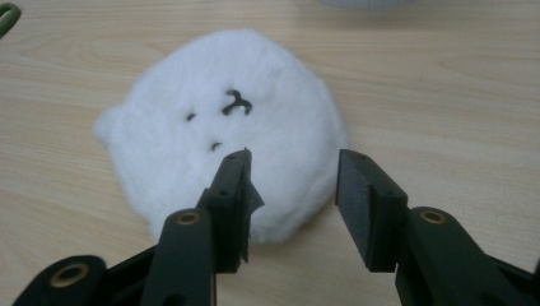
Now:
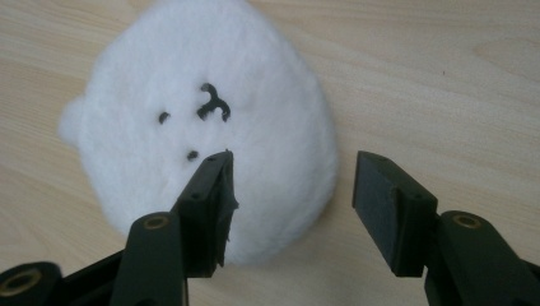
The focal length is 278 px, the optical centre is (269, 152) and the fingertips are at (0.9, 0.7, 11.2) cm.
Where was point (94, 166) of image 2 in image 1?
[123, 152]
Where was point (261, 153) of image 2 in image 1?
[278, 139]
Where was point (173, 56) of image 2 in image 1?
[205, 70]
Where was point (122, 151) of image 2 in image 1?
[152, 141]
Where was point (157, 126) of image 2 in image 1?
[185, 122]
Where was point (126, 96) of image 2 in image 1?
[161, 100]
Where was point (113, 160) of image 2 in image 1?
[142, 148]
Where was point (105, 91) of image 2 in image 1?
[142, 97]
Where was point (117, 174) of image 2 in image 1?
[145, 158]
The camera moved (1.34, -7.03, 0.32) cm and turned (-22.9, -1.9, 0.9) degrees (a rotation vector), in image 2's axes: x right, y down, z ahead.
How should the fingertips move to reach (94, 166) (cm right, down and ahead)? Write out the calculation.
Same point in image 1: (123, 152)
Lens distortion: small
Without the rotation = (123, 152) rotated by (22.9, 1.9, -0.9) degrees = (122, 38)
Parallax in y = 38 - 166 = -128 px
Pixels from centre = 38 - 152 = -114 px
Depth = (focal length · move down - pixels from centre · move ahead) / parallax = (278 · (-7.03) - (-114) · 0.32) / (-128) = (-1954.34 - (-36.48)) / (-128) = -1917.86 / (-128) = 15.0 cm
Right of the camera = (x - centre x) · depth / focal length = (94 - 269) · 15.0 / 278 = -9.4 cm
Down from the camera = (y - centre y) · depth / focal length = (166 - 152) · 15.0 / 278 = 0.8 cm
From the fingertips = (right, down, depth) - fingertips = (-9.4, 0.8, 15.0) - (0.9, 0.7, 11.2) = (-10.3, 0.1, 3.8) cm
Between the fingers? no
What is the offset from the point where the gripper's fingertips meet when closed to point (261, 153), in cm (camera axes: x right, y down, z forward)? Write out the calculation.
Same point in image 1: (278, 139)
Lens distortion: small
Without the rotation = (278, 139) rotated by (22.9, 1.9, -0.9) degrees = (288, 19)
Parallax in y = 19 - 153 = -134 px
Pixels from centre = 19 - 152 = -133 px
Depth = (focal length · move down - pixels from centre · move ahead) / parallax = (278 · (-7.03) - (-133) · 0.32) / (-134) = (-1954.34 - (-42.56)) / (-134) = -1911.78 / (-134) = 14.3 cm
Right of the camera = (x - centre x) · depth / focal length = (261 - 269) · 14.3 / 278 = -0.4 cm
Down from the camera = (y - centre y) · depth / focal length = (153 - 152) · 14.3 / 278 = 0.1 cm
From the fingertips = (right, down, depth) - fingertips = (-0.4, 0.1, 14.3) - (0.9, 0.7, 11.2) = (-1.3, -0.6, 3.1) cm
Between the fingers? no
